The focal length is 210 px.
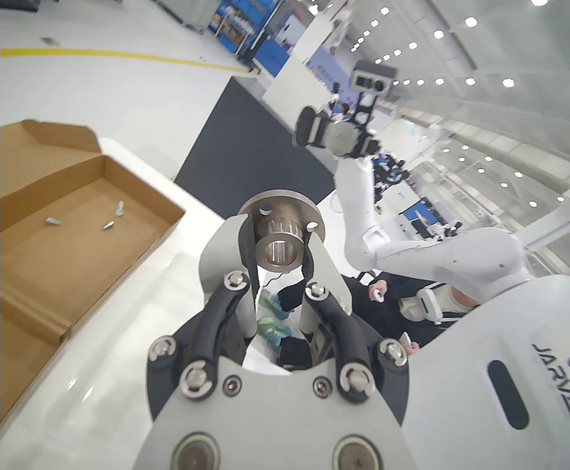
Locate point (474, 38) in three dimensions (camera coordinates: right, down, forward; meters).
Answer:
(4.447, -4.552, 4.164)

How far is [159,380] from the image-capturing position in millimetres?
64

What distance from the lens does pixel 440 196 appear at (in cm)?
589.8

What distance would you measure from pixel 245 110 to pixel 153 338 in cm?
103.0

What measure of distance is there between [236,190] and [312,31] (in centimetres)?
671.1

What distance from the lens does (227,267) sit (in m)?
0.099

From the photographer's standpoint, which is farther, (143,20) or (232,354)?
(143,20)

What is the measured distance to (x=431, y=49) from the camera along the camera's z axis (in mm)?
5221

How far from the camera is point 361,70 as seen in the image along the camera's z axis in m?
0.310

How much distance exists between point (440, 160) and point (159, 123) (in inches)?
295.70

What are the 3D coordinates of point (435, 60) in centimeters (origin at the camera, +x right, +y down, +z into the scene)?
(430.5, -486.9, 533.8)

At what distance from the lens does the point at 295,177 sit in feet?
3.844

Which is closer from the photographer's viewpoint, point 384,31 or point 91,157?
point 91,157

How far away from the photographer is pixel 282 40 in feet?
17.016

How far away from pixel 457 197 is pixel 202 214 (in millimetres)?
7295

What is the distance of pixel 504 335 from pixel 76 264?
0.651 metres

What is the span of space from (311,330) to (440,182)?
760.7 centimetres

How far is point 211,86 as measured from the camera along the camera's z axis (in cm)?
333.9

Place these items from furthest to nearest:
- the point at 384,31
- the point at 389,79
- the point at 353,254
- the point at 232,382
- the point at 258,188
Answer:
the point at 384,31
the point at 258,188
the point at 353,254
the point at 389,79
the point at 232,382

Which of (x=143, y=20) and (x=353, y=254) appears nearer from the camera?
(x=353, y=254)

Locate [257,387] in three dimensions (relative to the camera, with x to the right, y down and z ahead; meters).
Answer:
(-0.006, 0.042, 0.059)

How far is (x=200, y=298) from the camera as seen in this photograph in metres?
0.483

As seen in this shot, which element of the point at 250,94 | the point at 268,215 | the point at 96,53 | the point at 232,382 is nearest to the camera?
the point at 232,382
